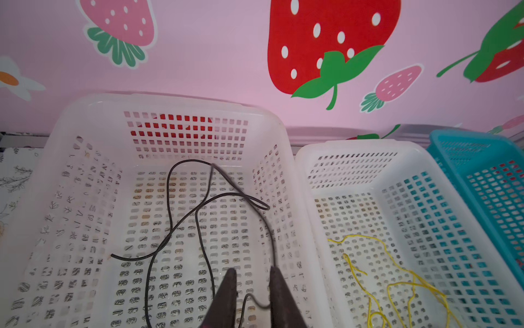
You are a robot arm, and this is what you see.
Left or right of the claw is the white perforated plastic basket seen at (377, 188)?
Answer:
right
tcp to the white perforated plastic basket seen at (377, 188) along the approach axis, how far
Roughly is fine. Spell it out.
Answer:
twenty-six centimetres
